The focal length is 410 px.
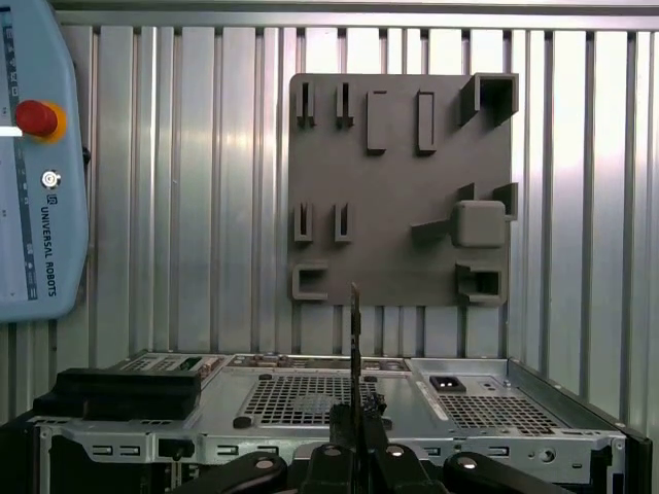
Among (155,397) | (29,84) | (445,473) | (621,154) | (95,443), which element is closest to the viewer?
(445,473)

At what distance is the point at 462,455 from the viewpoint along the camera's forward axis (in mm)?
110

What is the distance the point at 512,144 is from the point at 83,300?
0.44 m

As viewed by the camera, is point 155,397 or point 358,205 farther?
point 358,205

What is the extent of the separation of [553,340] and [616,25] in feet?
1.01

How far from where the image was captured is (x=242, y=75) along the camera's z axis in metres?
0.39

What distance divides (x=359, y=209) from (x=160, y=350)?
0.23 m

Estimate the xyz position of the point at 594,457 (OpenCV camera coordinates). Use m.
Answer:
(0.147, 0.114, 0.223)

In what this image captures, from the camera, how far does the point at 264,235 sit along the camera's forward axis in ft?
1.27

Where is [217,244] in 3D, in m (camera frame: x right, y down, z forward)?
(-0.107, -0.007, 0.389)

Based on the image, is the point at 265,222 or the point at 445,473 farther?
the point at 265,222

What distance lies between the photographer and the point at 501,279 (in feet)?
1.12

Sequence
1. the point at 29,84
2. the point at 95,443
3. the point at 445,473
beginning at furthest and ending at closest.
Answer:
1. the point at 29,84
2. the point at 95,443
3. the point at 445,473

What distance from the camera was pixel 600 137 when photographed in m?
0.39

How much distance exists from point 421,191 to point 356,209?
0.06 metres

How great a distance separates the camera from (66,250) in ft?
1.16

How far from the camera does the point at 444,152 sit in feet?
1.25

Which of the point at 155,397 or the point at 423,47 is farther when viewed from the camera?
the point at 423,47

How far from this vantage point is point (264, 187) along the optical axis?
1.274 ft

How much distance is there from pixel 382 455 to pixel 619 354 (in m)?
0.39

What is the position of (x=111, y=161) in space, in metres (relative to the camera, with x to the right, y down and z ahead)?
(-0.209, -0.087, 0.388)

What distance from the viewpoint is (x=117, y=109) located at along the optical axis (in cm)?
38.7

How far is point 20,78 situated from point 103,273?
0.604 ft
